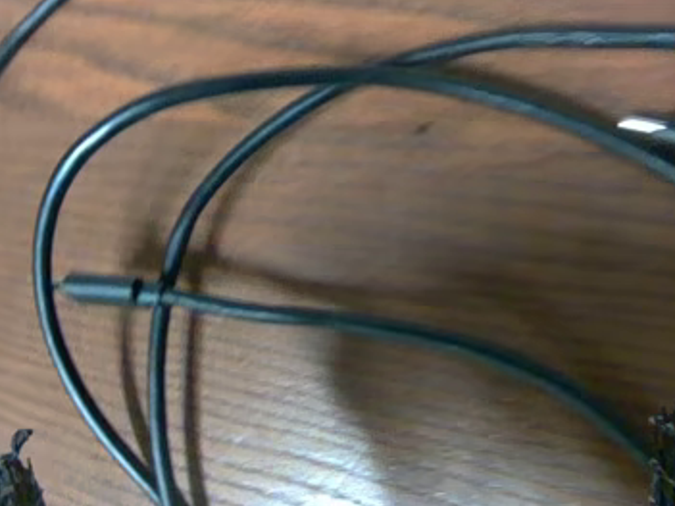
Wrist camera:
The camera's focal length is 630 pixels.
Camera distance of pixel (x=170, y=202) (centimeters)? 17.6
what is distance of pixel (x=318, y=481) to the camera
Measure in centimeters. 14.6
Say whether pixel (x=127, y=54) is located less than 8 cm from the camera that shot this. no
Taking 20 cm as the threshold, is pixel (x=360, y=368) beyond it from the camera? no
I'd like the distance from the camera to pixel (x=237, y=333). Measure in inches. 6.3
